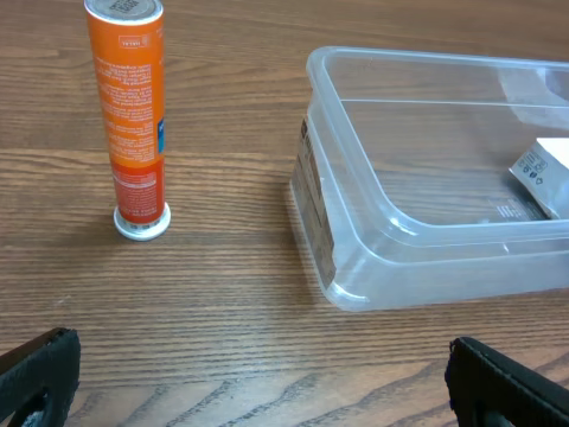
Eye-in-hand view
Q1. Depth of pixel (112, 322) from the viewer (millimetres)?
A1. 198 millimetres

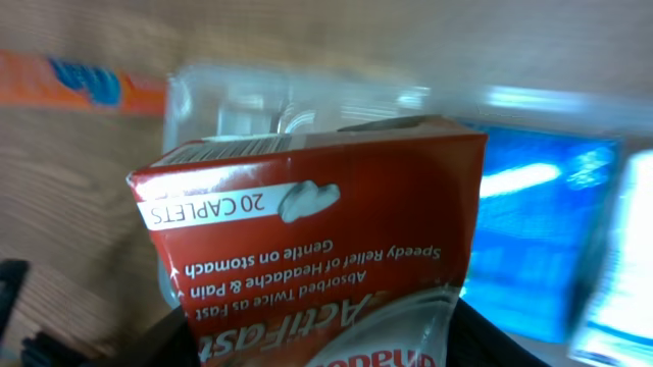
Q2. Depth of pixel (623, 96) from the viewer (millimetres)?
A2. 183 millimetres

